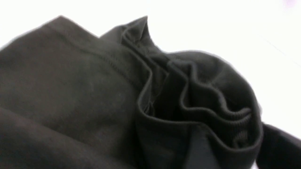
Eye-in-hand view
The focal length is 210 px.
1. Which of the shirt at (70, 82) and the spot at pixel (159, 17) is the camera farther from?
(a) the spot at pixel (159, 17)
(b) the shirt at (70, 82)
a
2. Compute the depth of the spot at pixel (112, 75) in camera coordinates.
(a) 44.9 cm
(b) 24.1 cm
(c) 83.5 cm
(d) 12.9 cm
b
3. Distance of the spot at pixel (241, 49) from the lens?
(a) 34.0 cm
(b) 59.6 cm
a
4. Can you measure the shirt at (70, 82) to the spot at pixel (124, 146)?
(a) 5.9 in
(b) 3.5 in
b
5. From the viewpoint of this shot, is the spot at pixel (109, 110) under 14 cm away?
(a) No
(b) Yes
a
